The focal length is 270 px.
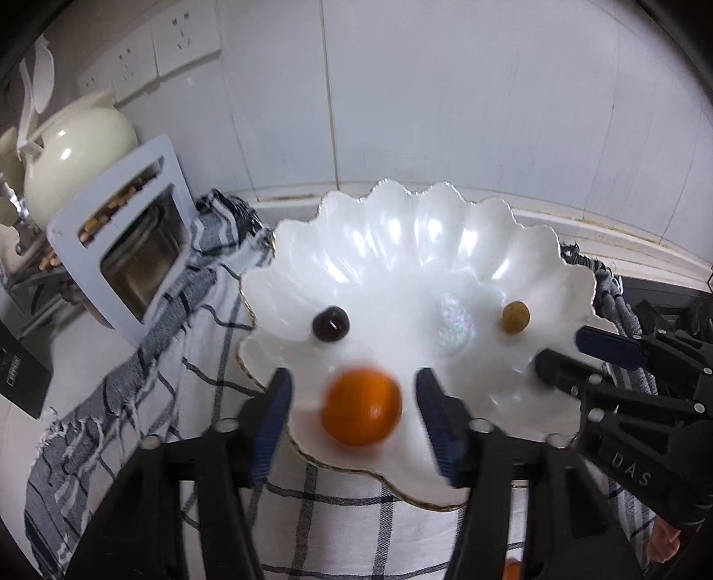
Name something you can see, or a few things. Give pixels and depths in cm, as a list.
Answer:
- scalloped pearly white bowl [401, 250]: 26.8 cm

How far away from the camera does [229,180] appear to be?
0.956ft

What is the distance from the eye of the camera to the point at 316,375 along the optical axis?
18.3 centimetres

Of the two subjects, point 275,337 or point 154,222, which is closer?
point 275,337

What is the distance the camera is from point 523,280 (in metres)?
0.231

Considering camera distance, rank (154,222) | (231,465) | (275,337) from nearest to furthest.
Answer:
(231,465)
(275,337)
(154,222)

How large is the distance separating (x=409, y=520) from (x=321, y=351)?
0.140 metres

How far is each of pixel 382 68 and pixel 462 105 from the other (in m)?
0.086

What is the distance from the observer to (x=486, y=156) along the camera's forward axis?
0.244m

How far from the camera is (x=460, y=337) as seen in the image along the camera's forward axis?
0.216m

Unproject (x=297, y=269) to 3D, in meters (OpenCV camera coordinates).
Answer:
(-0.045, -0.027, 0.220)

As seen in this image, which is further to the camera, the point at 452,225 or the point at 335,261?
the point at 452,225

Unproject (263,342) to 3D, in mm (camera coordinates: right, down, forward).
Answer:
(-56, 25, 163)

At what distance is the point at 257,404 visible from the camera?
0.087 m

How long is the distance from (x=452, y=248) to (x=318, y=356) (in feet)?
0.576

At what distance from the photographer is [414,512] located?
136 mm

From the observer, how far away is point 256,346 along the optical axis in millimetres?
155

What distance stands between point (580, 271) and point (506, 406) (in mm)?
136
